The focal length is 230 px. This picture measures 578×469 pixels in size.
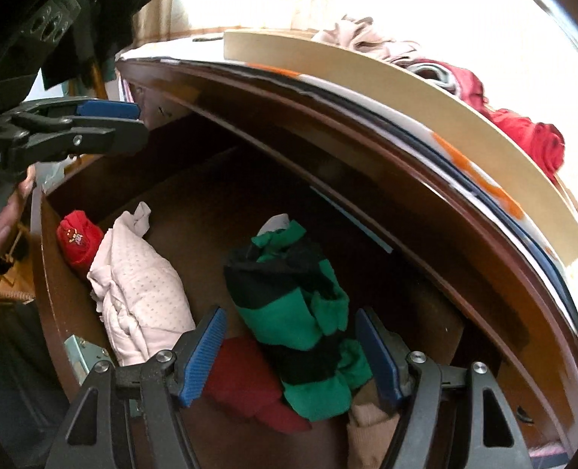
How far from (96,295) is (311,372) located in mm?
197

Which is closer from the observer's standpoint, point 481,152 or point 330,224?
point 481,152

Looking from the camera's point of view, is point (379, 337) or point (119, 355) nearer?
point (379, 337)

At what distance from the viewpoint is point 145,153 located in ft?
0.77

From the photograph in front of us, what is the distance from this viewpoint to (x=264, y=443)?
0.13 m

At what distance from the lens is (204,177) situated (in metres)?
0.29

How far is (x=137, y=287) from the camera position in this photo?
15.5 centimetres

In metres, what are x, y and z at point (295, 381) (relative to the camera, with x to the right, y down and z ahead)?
(0.005, 0.100, 0.138)

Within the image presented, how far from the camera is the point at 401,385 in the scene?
6.0cm

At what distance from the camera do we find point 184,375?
0.06 metres

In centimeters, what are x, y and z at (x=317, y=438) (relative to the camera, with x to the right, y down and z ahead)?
(2.3, 16.5, 13.6)

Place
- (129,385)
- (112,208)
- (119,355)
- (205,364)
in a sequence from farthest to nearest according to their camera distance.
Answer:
(112,208), (119,355), (205,364), (129,385)

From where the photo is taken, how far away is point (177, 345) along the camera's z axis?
0.08 m

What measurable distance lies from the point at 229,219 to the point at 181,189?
0.08 meters

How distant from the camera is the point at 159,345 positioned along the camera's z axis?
0.14 m

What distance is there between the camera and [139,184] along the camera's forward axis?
0.25 metres

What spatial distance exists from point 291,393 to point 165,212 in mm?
232

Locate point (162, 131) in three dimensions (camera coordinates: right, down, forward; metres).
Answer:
(-0.152, -0.127, 0.235)

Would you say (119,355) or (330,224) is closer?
(119,355)

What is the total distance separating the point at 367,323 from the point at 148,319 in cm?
15.2

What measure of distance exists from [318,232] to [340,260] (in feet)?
0.14

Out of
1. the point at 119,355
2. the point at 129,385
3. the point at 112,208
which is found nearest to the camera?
the point at 129,385

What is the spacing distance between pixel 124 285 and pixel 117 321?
3.0 cm
